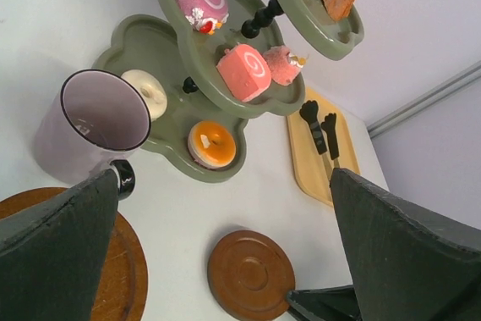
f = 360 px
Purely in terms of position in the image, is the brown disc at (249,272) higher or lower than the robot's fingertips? The brown disc at (249,272) is lower in the image.
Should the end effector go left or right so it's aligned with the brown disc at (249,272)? The brown disc at (249,272) is positioned to the gripper's right.
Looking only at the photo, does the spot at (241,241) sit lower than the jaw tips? Yes.
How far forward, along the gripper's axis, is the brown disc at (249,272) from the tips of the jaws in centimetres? The axial distance from the jaws to the brown disc at (249,272) is 6.7 centimeters.
